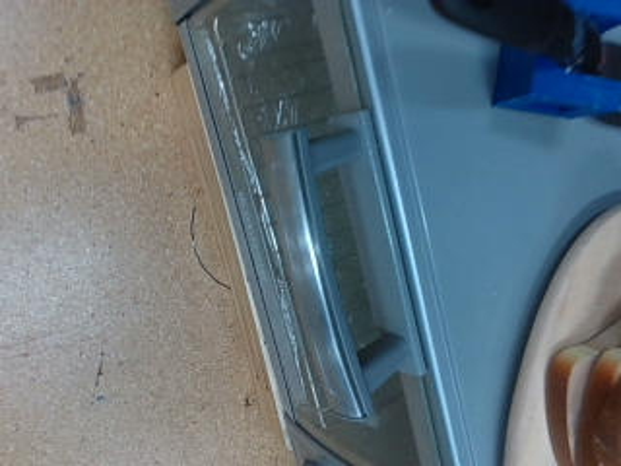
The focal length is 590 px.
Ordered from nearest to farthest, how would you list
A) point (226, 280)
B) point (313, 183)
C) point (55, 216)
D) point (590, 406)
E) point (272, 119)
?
point (313, 183), point (590, 406), point (272, 119), point (55, 216), point (226, 280)

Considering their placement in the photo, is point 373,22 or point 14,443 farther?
point 14,443

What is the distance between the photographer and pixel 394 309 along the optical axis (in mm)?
284

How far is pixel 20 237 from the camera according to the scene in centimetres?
43.2

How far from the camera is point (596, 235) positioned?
0.959 ft

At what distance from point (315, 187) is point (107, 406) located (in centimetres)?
32.1

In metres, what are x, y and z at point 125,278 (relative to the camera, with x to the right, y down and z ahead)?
(-0.151, 0.037, 0.463)

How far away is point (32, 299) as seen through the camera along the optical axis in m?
0.44

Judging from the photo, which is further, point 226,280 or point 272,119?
point 226,280

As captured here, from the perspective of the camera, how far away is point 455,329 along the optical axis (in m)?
0.28

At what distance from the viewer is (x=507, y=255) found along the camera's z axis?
293mm

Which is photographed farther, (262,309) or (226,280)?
(226,280)

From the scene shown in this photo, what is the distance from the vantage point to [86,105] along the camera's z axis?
438 millimetres

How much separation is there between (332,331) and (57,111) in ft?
0.97

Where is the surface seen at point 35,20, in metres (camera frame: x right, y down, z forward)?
(-0.200, -0.148, 0.420)

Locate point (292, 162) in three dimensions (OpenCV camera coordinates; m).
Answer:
(-0.011, -0.027, 0.236)

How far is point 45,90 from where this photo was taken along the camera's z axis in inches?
16.82

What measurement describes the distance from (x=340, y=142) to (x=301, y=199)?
0.04 meters

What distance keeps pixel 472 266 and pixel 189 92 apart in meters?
0.25

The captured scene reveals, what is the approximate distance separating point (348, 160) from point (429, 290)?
0.07 meters

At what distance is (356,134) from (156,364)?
303mm

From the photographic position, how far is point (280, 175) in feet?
0.79

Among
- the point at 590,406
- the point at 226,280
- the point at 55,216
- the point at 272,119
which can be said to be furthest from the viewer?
the point at 226,280
